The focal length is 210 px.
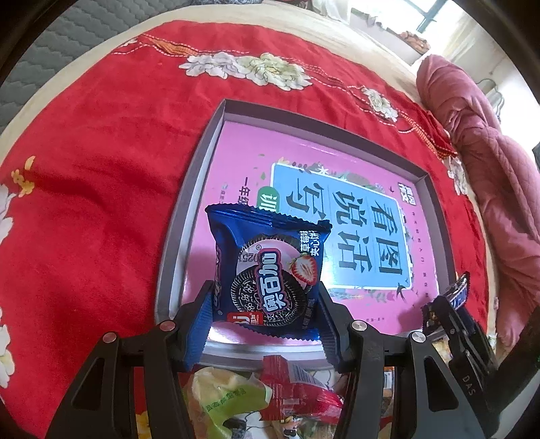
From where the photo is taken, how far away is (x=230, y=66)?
9.59 inches

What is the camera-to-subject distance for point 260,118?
20.1 cm

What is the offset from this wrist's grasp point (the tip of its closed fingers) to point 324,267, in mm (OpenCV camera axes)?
(49, -5, 37)

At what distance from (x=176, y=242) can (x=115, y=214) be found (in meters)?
0.069

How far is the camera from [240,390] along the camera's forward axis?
0.235 ft

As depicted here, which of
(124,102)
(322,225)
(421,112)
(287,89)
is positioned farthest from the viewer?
(421,112)

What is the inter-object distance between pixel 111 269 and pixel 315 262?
0.472 feet

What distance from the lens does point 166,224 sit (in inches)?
5.73

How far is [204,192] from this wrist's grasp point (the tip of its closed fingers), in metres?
0.090

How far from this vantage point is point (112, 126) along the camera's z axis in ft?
0.499

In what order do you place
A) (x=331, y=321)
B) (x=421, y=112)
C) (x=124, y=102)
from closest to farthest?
(x=331, y=321) < (x=124, y=102) < (x=421, y=112)

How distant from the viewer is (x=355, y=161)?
23.2cm

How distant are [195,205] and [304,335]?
0.396ft

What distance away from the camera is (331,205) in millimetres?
195

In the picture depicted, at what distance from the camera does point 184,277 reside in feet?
0.450

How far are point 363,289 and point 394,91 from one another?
49.9 centimetres

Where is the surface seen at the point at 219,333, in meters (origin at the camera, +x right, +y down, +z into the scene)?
(-0.032, 0.070, 0.128)

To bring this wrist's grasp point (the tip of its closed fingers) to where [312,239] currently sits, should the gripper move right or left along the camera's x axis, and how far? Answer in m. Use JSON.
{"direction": "right", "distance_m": 0.022}

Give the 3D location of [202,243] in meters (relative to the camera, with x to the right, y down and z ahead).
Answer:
(-0.047, 0.009, 0.150)

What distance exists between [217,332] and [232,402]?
0.062m

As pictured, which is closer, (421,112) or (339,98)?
(339,98)

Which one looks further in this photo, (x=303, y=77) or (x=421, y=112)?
(x=421, y=112)

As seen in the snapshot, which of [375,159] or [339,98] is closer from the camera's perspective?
[375,159]

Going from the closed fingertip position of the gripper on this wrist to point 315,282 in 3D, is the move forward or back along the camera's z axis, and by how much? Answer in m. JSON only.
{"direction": "back", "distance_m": 0.035}

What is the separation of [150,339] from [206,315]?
0.107 ft

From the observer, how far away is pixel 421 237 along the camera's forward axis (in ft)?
0.715

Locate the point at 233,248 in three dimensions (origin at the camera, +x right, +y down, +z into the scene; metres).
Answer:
(-0.015, 0.008, 0.096)
